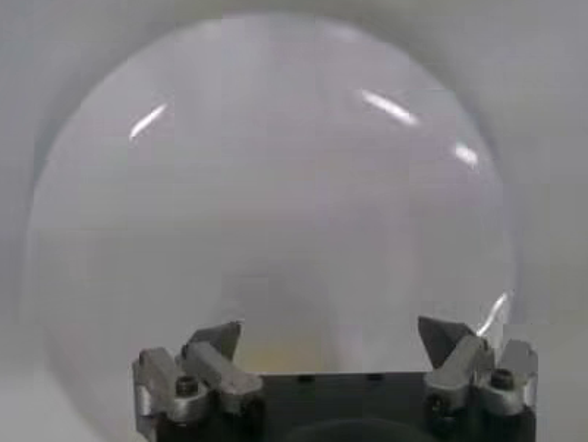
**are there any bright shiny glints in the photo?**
yes, there are a few bright glints on the big round thing.

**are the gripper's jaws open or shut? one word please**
open

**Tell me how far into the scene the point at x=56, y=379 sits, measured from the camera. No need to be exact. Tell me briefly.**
Close to 30 cm.

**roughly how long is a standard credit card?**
about 8.5 cm

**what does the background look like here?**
it's a plain, pale grey surface with nothing much on it.

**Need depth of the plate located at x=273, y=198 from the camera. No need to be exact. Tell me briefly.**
Estimated at 34 cm.

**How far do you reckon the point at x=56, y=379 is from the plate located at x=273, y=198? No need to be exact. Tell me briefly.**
Roughly 18 cm.

